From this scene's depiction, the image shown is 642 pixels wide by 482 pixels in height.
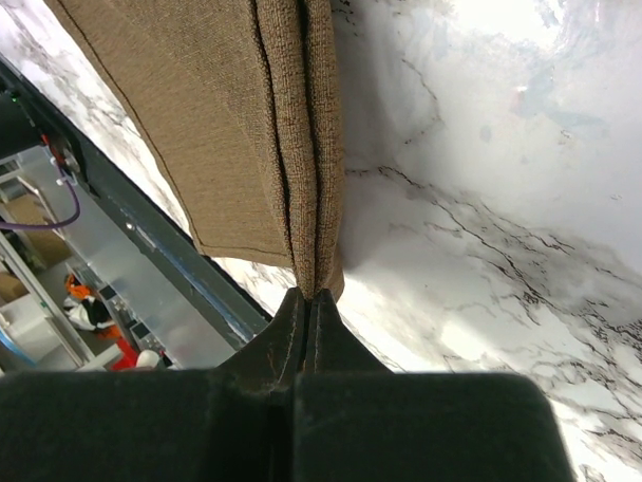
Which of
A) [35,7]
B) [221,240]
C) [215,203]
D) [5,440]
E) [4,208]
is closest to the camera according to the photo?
[5,440]

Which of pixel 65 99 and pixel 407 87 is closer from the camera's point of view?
pixel 407 87

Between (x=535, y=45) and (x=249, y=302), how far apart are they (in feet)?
0.98

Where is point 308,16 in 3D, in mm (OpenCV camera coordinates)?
(-3, -65, 119)

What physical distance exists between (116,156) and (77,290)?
204.0 cm

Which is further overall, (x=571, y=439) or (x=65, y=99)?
(x=65, y=99)

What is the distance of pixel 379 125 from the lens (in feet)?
0.49

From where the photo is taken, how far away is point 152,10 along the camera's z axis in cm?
18.6

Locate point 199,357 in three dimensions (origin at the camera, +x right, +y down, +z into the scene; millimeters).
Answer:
(-187, 179, 637)

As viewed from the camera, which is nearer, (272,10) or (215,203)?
(272,10)

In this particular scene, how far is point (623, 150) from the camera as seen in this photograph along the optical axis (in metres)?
0.10

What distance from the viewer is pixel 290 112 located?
0.12 metres

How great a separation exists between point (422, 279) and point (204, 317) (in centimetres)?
34.8

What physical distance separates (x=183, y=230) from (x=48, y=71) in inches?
7.78

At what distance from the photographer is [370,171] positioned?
16.5 cm

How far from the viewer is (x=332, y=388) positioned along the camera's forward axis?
1.29 inches

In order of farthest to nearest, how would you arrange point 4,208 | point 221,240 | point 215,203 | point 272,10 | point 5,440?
point 4,208 → point 221,240 → point 215,203 → point 272,10 → point 5,440

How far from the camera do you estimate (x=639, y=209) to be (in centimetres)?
10.5

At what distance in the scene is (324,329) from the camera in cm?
10.4

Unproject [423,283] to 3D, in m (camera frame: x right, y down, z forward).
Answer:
(0.045, 0.019, 0.180)

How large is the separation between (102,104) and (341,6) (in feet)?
0.89

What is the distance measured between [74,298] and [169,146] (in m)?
2.26

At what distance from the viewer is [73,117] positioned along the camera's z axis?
414 millimetres
